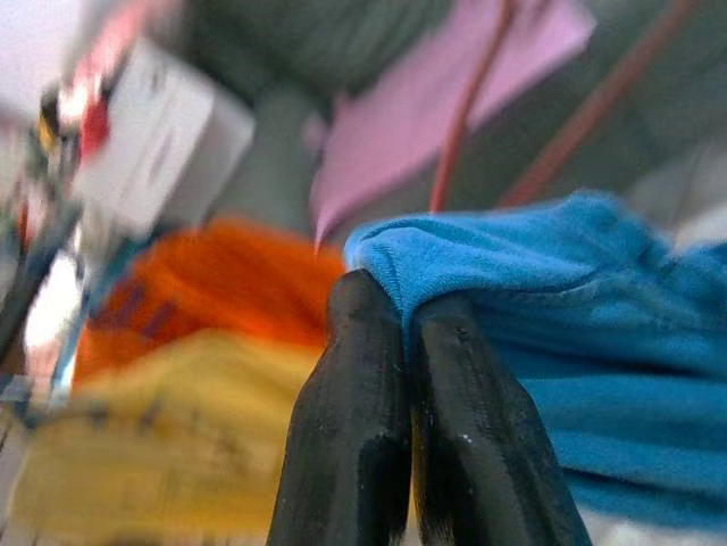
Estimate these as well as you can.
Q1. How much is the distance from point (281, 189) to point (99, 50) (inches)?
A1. about 22.0 inches

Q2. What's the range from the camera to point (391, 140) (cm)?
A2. about 81.0 centimeters

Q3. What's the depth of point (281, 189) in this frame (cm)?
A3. about 91.3 centimeters

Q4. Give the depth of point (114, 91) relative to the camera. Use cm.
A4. about 93.0 centimeters

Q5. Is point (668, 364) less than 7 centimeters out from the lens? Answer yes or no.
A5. no

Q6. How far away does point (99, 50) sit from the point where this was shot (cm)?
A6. about 102.7 centimeters

